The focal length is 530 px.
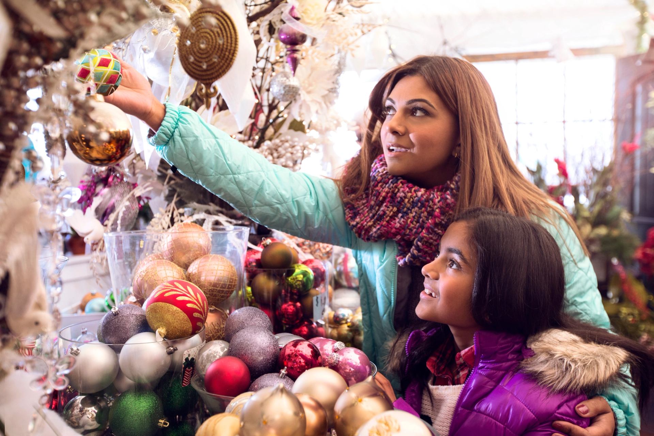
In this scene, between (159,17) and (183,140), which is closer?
(159,17)

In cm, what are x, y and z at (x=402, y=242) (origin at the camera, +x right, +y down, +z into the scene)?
(17, 5, 118)

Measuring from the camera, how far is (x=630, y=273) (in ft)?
10.6

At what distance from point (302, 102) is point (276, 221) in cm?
32

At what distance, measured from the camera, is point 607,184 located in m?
3.12

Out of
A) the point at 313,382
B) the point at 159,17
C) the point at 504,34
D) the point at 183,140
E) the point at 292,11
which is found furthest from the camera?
the point at 504,34

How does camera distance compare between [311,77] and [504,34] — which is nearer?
[311,77]

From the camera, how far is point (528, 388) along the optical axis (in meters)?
0.83

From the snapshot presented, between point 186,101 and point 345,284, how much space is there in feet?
2.23

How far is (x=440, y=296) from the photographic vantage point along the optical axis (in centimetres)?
93

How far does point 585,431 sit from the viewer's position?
2.61 feet

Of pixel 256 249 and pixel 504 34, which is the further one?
pixel 504 34

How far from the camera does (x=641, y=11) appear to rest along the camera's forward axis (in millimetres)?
1798

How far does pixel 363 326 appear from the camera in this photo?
1279mm

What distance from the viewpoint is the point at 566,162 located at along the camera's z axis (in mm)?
3535

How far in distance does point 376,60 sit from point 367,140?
0.34m

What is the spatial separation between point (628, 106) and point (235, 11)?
13.2ft

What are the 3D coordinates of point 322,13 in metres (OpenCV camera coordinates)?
(-0.01, -0.46, 1.21)

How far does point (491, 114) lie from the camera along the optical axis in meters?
1.19

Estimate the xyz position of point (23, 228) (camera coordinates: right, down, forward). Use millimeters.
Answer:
(-224, 8, 391)

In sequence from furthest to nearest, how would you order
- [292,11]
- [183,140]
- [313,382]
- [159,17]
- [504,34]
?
1. [504,34]
2. [292,11]
3. [183,140]
4. [159,17]
5. [313,382]

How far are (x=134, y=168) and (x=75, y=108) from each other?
0.87 metres

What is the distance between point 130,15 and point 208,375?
17.7 inches
